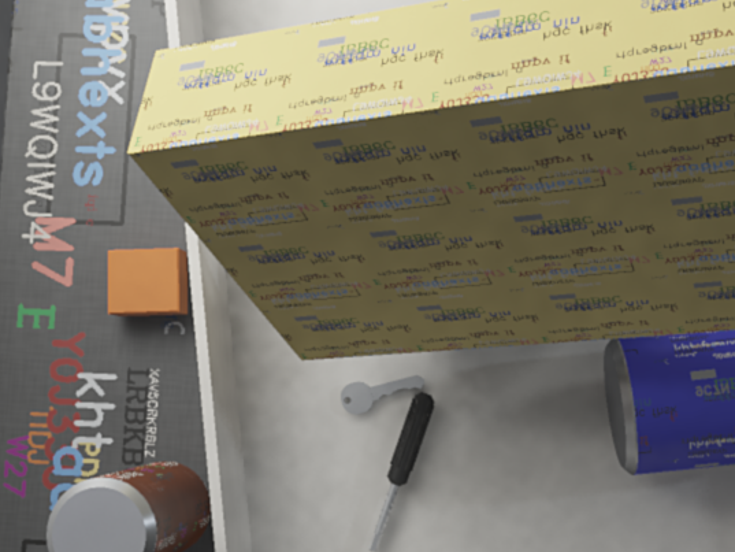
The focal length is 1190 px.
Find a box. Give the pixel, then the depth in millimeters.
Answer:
[549, 156], 451 millimeters

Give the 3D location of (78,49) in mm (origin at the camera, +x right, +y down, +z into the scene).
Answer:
(-176, -137, 725)

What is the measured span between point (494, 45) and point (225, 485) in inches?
11.78

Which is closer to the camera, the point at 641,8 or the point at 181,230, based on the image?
the point at 641,8

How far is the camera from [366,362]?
2.269 feet

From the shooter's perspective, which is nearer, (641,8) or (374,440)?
(641,8)

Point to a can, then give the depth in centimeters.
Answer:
[723, 397], 60.3 centimeters

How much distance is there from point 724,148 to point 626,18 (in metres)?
0.060

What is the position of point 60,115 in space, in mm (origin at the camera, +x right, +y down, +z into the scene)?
(-186, -97, 722)

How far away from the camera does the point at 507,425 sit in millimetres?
682

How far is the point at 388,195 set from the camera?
0.485 meters

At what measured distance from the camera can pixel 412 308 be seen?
1.843 ft

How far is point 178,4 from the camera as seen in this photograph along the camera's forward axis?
0.653 m

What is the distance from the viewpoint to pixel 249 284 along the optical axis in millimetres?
560

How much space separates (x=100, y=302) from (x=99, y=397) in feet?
0.186

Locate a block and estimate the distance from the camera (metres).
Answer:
(148, 282), 0.685 metres

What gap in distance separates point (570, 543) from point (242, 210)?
0.295m

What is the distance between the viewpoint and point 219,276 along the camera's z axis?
68.3 centimetres

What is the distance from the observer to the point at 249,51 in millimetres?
488
